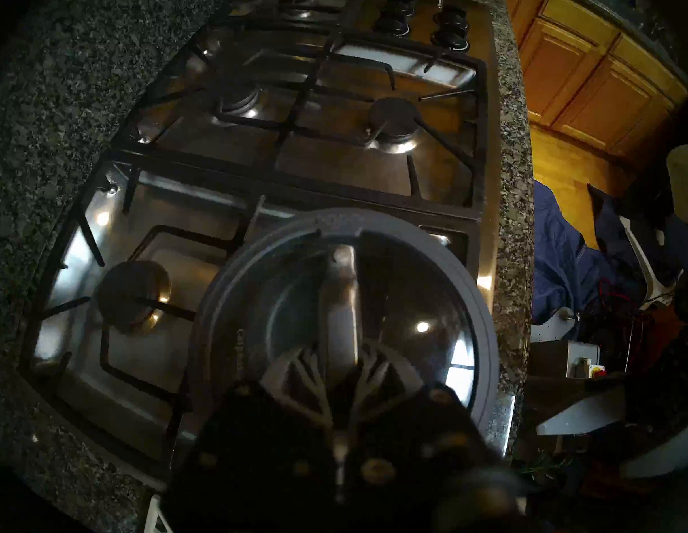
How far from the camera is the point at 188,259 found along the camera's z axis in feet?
0.888

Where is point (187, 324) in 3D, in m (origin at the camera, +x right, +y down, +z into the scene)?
(-0.150, 0.057, 0.252)

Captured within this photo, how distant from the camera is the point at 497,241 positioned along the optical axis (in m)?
0.298

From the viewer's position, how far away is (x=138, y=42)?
334mm

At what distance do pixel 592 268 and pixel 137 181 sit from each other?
1.753 metres

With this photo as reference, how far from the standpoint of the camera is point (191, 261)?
27.0cm

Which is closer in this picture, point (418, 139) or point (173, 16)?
point (418, 139)

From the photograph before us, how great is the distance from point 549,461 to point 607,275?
960 mm

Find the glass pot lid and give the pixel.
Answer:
(431,294)

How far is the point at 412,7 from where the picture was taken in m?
0.431

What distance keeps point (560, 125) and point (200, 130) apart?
190.2cm

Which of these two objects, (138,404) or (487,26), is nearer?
(138,404)

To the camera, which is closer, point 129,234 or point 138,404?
point 138,404

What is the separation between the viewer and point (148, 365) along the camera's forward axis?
23.7cm

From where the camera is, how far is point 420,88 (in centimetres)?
36.2

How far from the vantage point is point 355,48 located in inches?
14.84

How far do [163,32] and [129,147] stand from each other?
0.266 m

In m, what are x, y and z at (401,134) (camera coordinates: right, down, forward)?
(0.071, -0.161, 0.327)
